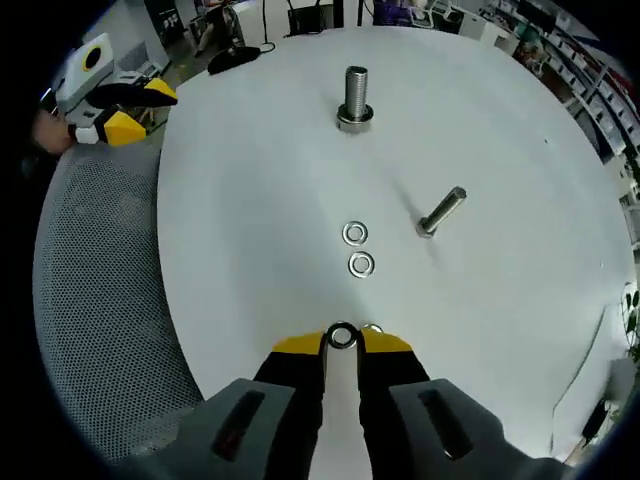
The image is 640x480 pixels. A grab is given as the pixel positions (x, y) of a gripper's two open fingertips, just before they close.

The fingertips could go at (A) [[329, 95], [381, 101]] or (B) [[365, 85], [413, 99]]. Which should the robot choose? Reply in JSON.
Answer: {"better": "A", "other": "slips"}

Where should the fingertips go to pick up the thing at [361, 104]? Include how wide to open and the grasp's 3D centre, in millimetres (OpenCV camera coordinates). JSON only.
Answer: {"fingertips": [[331, 89], [382, 103]], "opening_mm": 52, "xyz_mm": [22, -134, 164]}

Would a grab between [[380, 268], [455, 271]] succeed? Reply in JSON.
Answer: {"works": false, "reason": "misses"}

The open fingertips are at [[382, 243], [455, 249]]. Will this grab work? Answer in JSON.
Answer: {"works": false, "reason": "misses"}

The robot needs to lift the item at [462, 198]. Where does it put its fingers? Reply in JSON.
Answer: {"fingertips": [[433, 197], [449, 227]]}

